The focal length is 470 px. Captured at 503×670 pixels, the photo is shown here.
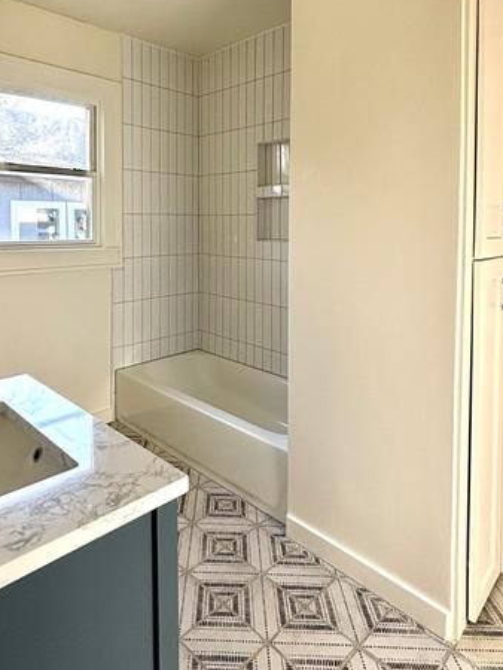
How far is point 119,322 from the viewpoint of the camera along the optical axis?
10.1ft

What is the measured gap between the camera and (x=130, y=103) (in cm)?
278

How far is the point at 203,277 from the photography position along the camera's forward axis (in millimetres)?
3527

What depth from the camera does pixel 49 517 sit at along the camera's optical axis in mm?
804

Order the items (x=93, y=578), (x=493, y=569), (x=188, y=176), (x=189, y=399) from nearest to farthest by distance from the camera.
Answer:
1. (x=93, y=578)
2. (x=493, y=569)
3. (x=189, y=399)
4. (x=188, y=176)

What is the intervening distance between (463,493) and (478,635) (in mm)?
492

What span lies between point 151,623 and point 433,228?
1.25m

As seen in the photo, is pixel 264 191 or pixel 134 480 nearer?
pixel 134 480

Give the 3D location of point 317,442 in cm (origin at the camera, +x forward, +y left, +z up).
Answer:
(197, -25, -39)

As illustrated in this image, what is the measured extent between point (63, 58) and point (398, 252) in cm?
223

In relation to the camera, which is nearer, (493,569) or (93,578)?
(93,578)

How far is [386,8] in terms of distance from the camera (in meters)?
1.41

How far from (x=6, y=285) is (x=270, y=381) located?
1702 mm

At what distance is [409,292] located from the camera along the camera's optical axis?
158 centimetres

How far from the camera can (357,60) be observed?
4.99ft

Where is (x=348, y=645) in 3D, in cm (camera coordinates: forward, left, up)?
(173, -29, -94)

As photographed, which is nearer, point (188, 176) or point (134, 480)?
point (134, 480)

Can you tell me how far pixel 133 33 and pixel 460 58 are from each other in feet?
7.27

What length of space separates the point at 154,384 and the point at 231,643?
148 centimetres

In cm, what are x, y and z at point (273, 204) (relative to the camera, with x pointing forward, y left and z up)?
(295, -14, 86)

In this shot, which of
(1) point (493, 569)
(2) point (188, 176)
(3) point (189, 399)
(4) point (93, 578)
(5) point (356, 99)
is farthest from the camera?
(2) point (188, 176)

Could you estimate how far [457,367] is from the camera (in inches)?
60.3

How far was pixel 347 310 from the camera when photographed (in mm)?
1763
